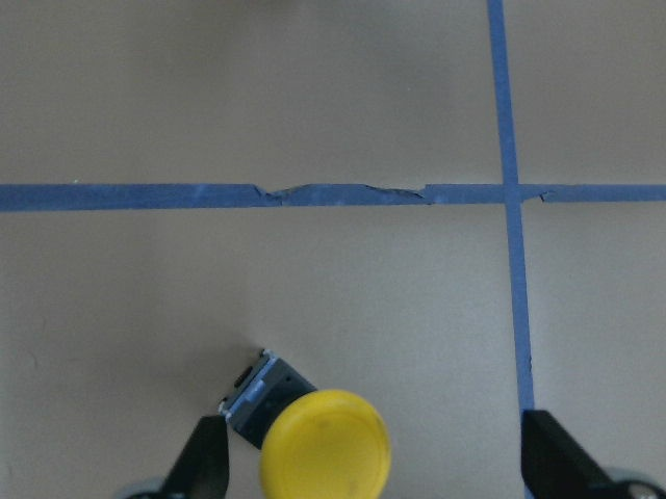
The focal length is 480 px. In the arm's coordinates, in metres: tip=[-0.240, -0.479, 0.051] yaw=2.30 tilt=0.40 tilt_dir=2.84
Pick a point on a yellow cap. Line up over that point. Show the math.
Yellow cap: pixel (327, 446)
Spot straight below the gripper: (370, 426)
Gap right in the image ≈ -0.015 m
Gap up in the image ≈ -0.005 m
Image right, in the arm's axes = (cos(yaw), sin(yaw)) = (cos(2.30), sin(2.30)) = (-0.666, 0.746)
Image up, in the arm's axes = (-sin(yaw), cos(yaw)) = (-0.746, -0.666)
Move = gap right × image right + gap up × image up = -0.015 × (-0.666, 0.746) + (-0.005) × (-0.746, -0.666) = (0.014, -0.008) m
New position = tip + move = (-0.240, -0.479) + (0.014, -0.008) = (-0.226, -0.487) m
Length of the move = √(0.014² + (-0.008)²) = 0.016 m
Lined up to begin with (within 0.02 m)? 0.016 < 0.02, so yes
